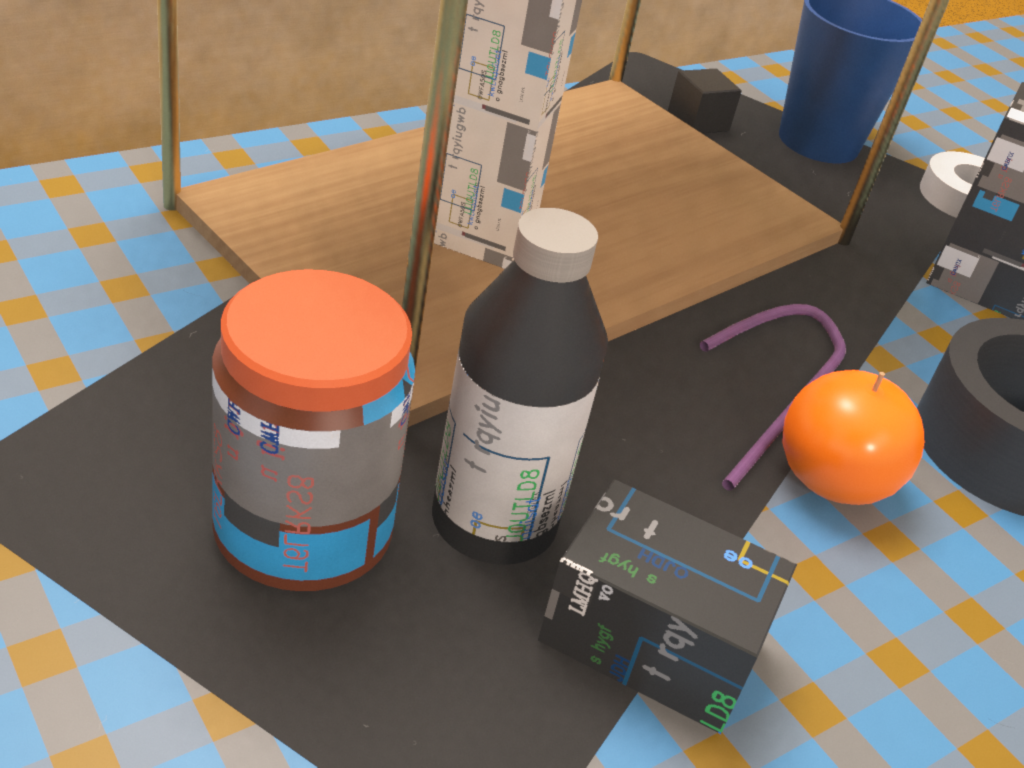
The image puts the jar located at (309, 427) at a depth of 16.7 inches.
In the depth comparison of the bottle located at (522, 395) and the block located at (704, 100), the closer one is the bottle.
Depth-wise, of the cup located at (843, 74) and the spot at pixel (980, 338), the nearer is the spot at pixel (980, 338).
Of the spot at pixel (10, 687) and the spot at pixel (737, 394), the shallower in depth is the spot at pixel (10, 687).
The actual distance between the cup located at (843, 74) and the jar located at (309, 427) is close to 21.0 inches.
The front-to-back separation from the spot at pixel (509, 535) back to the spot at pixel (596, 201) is 9.4 inches.
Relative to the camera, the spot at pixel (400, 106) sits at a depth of 46.0 inches.
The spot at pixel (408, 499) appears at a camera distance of 21.2 inches.
